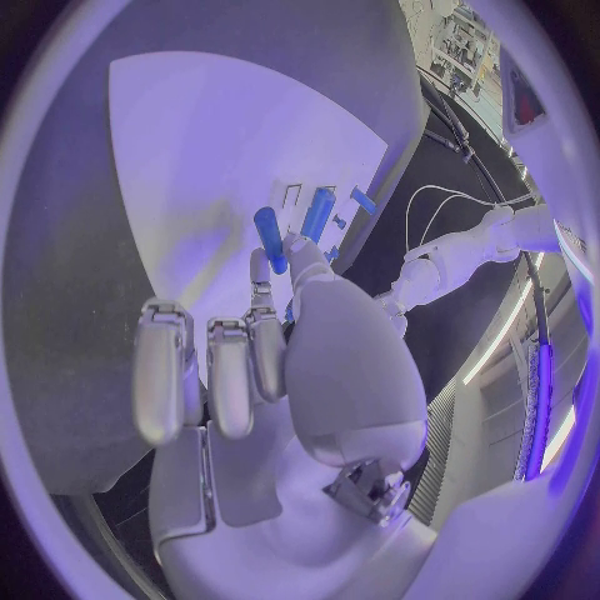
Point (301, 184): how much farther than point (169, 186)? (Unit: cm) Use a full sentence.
The extra depth of point (301, 184) over point (169, 186) is 6.9 cm.
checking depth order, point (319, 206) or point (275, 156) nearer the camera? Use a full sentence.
For point (319, 206) versus point (275, 156), closer to the camera is point (275, 156).
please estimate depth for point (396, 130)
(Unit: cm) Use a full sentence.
The distance between the lens and point (396, 130) is 24.3 cm.
